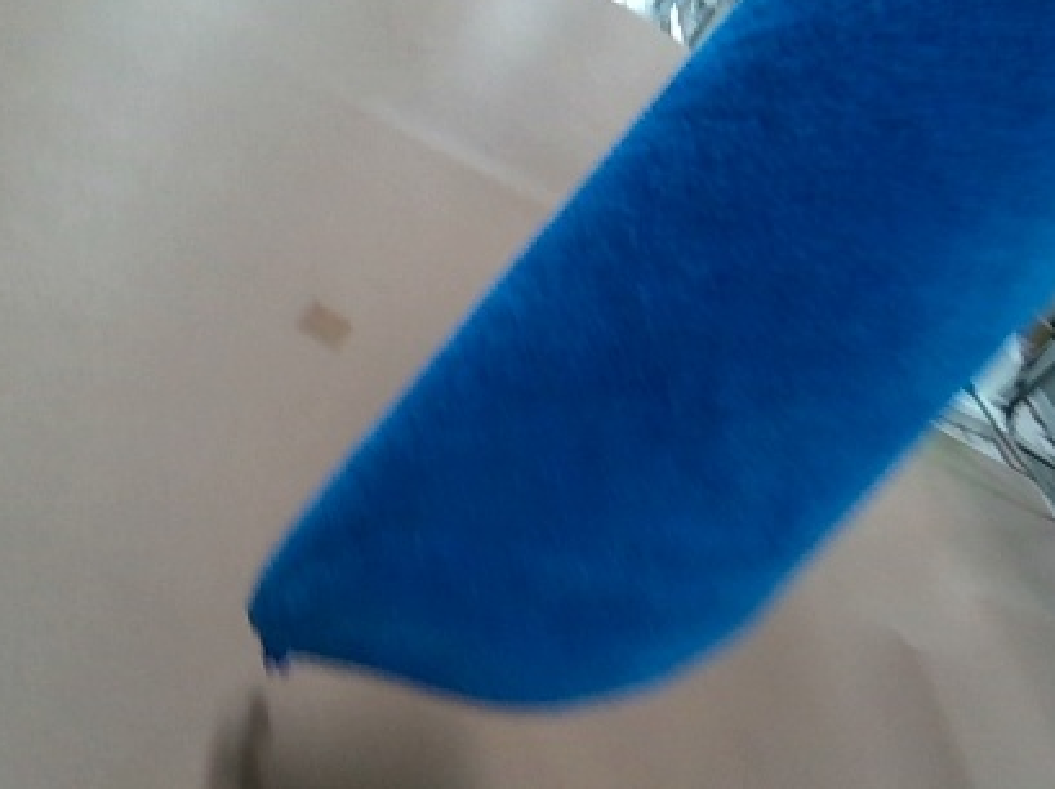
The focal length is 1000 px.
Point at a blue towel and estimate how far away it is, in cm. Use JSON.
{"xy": [971, 68], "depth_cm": 18.2}
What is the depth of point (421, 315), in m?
0.577
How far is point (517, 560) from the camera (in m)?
0.246
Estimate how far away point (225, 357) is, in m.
0.460
